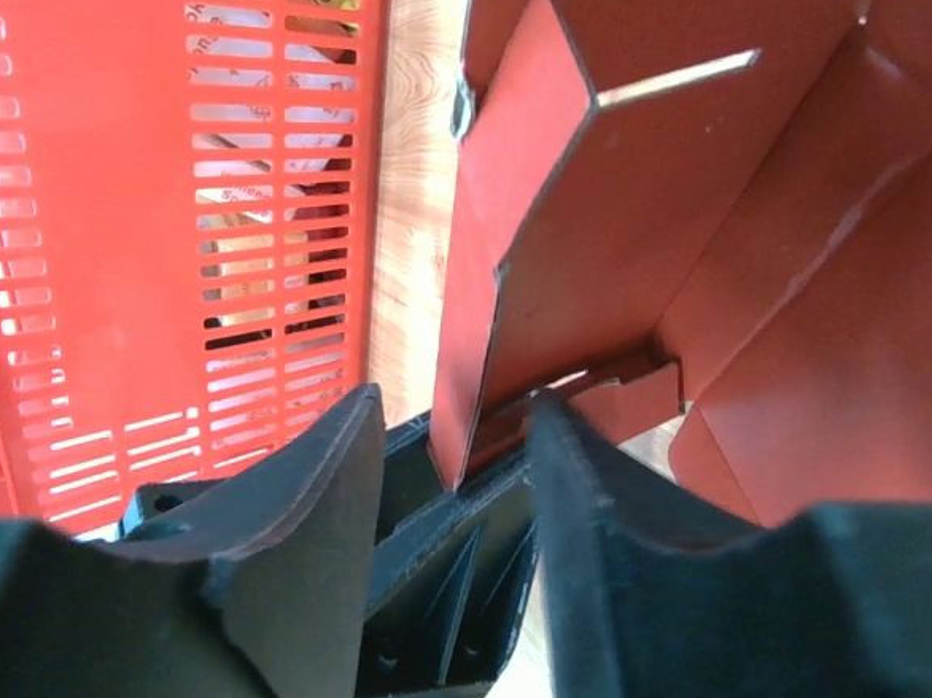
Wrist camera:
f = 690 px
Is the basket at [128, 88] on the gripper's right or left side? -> Left
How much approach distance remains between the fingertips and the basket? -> 0.211 m
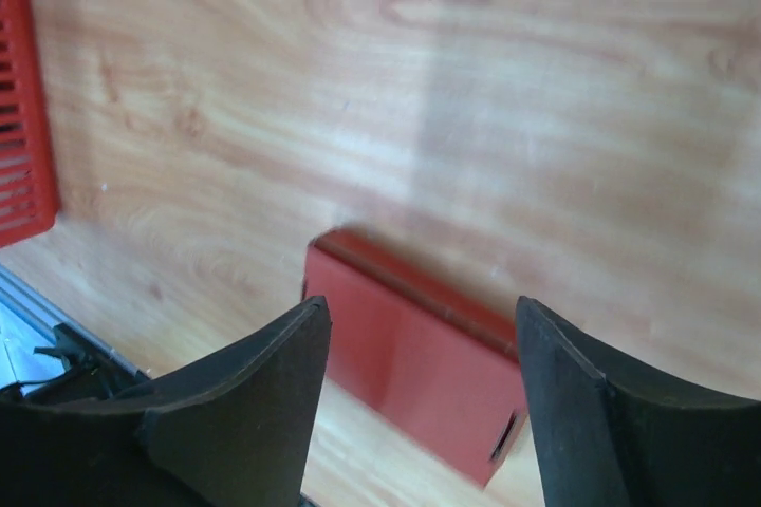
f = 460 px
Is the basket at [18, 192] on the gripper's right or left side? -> Left
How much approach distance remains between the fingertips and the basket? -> 0.202 m
